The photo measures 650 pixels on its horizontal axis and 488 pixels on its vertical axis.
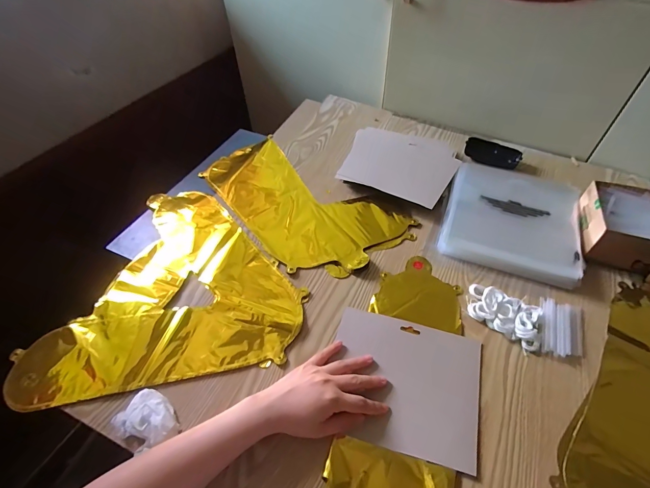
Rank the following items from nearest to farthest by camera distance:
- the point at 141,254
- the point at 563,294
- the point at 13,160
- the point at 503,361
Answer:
the point at 503,361
the point at 563,294
the point at 141,254
the point at 13,160

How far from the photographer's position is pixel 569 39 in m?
0.642

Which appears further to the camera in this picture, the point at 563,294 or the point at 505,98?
the point at 505,98

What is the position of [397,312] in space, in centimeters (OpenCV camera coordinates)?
(10.8, 10.2, 49.7)

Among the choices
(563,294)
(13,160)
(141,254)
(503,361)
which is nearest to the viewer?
(503,361)

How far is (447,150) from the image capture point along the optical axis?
2.343 feet

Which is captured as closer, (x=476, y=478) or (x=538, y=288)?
(x=476, y=478)

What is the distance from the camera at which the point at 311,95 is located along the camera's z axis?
3.657 ft

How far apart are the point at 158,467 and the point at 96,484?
0.054m

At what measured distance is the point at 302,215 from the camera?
24.92 inches

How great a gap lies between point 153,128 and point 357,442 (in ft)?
3.456

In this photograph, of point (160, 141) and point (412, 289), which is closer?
point (412, 289)

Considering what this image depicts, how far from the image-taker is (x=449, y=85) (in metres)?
0.789

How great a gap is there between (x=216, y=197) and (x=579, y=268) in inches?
24.68

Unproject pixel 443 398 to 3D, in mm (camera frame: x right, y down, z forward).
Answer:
(149, 194, 416)

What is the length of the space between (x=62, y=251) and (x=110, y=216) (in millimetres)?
158

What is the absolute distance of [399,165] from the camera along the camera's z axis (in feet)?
2.270

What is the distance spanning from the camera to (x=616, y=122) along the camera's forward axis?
668mm

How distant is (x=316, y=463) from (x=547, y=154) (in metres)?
0.769

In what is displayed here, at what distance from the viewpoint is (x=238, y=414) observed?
1.214 ft

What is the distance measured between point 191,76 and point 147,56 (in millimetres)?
129

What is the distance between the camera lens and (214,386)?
17.22 inches

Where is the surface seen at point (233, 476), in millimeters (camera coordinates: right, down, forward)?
(-99, 254, 370)
